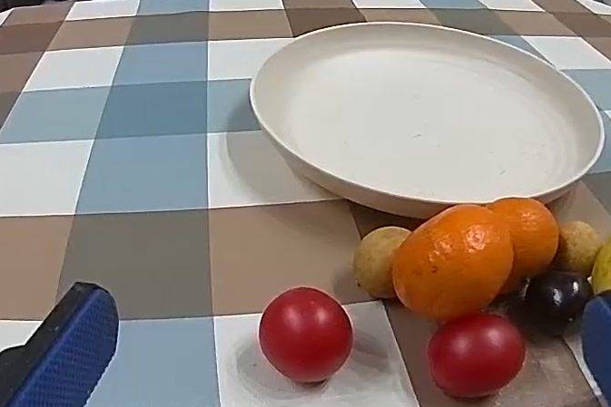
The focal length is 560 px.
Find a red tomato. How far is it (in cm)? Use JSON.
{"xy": [306, 334], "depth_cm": 19.8}
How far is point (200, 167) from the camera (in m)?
0.328
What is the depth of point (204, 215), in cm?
29.3
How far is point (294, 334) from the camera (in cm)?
19.8
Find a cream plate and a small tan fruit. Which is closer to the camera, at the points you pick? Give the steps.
Cream plate: pixel (401, 118), depth ≈ 37.4 cm
Small tan fruit: pixel (376, 248), depth ≈ 24.6 cm
Compare the depths: 24.6 < 37.4
Closer to the camera: small tan fruit
